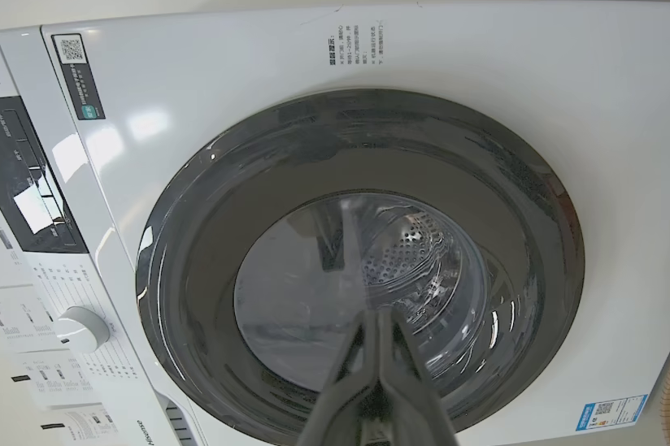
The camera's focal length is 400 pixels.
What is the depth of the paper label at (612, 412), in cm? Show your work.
True size ≈ 9.6 cm
Endpoints: (579, 418), (641, 408)
Apparent size = √((641 - 579)² + (418 - 408)²) = 63 px
Distance = focal length × true size / apparent size = 400 × 9.6 / 63 = 61.0 cm
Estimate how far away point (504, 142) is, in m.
0.34
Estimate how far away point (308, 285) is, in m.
0.49
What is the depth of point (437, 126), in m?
0.33
